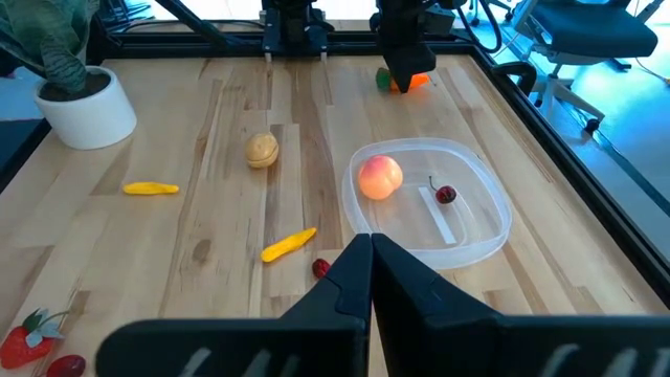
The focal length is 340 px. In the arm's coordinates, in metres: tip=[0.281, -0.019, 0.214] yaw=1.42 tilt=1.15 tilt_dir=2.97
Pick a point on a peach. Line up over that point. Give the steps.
Peach: pixel (380, 173)
Going straight down, the gripper lands: below the picture
Error right in the picture ≈ 0.044 m
Error up in the picture ≈ 0.238 m
Picture right, in the arm's axes = (cos(yaw), sin(yaw)) = (cos(1.42), sin(1.42)) = (0.150, 0.989)
Picture up, in the arm's axes = (-sin(yaw), cos(yaw)) = (-0.989, 0.150)
Move = error right × picture right + error up × picture up = 0.044 × (0.150, 0.989) + 0.238 × (-0.989, 0.150) = (-0.229, 0.079) m
New position = tip + move = (0.281, -0.019) + (-0.229, 0.079) = (0.052, 0.060) m
Length of the move = √((-0.229)² + 0.079²) = 0.242 m
Lined up before moving (within 0.02 m)? 0.242 ≥ 0.02, so no
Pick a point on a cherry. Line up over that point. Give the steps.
Cherry: pixel (445, 193)
Going straight down, the gripper lands: below the picture
Error right in the picture ≈ 0.124 m
Error up in the picture ≈ 0.225 m
Picture right, in the arm's axes = (cos(yaw), sin(yaw)) = (cos(1.42), sin(1.42)) = (0.150, 0.989)
Picture up, in the arm's axes = (-sin(yaw), cos(yaw)) = (-0.989, 0.150)
Move = error right × picture right + error up × picture up = 0.124 × (0.150, 0.989) + 0.225 × (-0.989, 0.150) = (-0.204, 0.156) m
New position = tip + move = (0.281, -0.019) + (-0.204, 0.156) = (0.077, 0.137) m
Length of the move = √((-0.204)² + 0.156²) = 0.257 m
Lined up before moving (within 0.02 m)? 0.257 ≥ 0.02, so no
